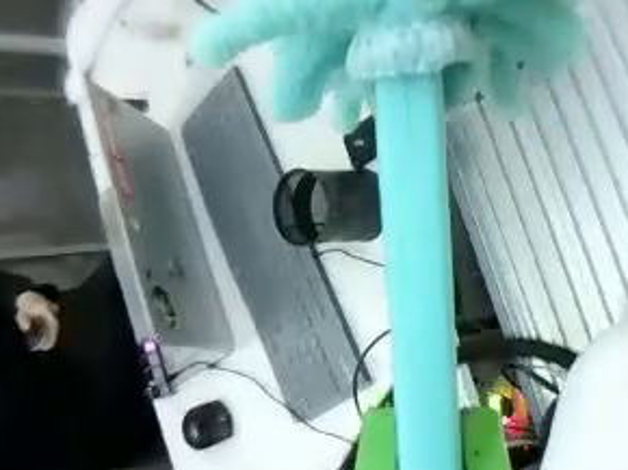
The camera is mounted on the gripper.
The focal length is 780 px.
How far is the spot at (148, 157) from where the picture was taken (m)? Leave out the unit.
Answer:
1.023
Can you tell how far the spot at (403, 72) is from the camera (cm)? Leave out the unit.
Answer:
10.6
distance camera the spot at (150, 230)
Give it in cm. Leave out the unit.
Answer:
93.4
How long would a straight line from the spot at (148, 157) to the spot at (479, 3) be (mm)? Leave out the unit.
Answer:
953
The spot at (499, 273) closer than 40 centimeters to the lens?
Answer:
nope
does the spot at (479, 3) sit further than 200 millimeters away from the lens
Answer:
nope
